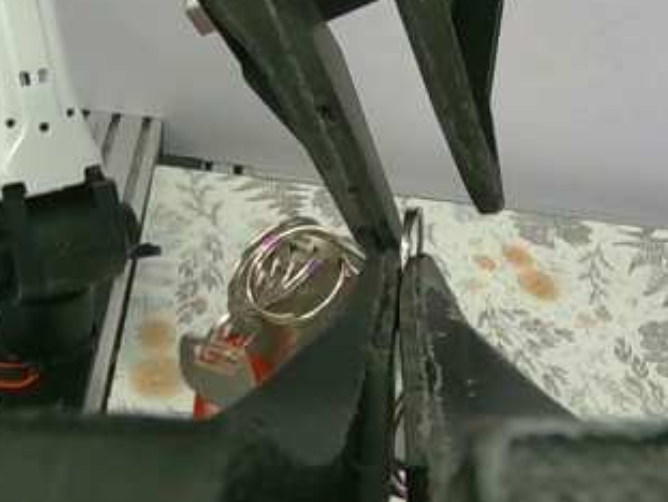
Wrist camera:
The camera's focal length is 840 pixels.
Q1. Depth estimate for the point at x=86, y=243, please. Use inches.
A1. It's roughly 20.6in from the lens.

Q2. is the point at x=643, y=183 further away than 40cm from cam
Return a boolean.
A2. true

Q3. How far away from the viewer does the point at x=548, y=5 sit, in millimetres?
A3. I'd estimate 786mm.

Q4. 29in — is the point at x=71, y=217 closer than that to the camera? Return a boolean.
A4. true

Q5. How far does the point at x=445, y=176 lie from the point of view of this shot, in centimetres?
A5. I'd say 90.9cm.

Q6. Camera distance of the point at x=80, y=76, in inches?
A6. Maybe 32.3in.

